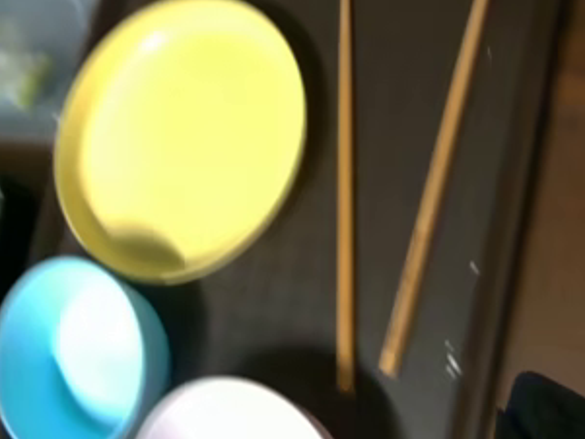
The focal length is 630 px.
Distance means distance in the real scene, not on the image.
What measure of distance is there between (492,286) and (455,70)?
11.2cm

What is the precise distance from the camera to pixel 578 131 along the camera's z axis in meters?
0.323

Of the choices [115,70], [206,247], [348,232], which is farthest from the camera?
[115,70]

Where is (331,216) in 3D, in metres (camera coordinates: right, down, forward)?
(0.020, -0.002, 0.358)

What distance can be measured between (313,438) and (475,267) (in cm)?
11.3

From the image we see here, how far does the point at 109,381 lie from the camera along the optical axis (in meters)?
0.391

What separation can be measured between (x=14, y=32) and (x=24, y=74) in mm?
30

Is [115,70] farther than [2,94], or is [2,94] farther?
[115,70]

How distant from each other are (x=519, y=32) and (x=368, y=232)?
125mm

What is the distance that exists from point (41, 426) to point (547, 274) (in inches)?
11.87

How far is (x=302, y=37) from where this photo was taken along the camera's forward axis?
0.386 m

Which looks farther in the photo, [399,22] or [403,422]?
[399,22]

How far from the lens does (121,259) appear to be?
1.291 ft

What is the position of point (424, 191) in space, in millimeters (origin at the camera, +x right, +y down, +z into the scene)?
(66, -15, 340)

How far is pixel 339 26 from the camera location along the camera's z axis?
0.376 meters

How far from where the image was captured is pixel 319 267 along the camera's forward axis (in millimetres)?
355

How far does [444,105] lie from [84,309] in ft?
0.828

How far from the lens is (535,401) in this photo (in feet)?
0.314

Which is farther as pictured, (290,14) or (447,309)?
(290,14)

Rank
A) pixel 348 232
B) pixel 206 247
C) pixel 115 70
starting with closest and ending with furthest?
1. pixel 348 232
2. pixel 206 247
3. pixel 115 70

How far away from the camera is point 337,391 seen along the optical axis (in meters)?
0.340

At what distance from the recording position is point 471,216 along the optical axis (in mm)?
331

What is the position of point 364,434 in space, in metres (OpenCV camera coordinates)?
(0.034, 0.108, 0.331)
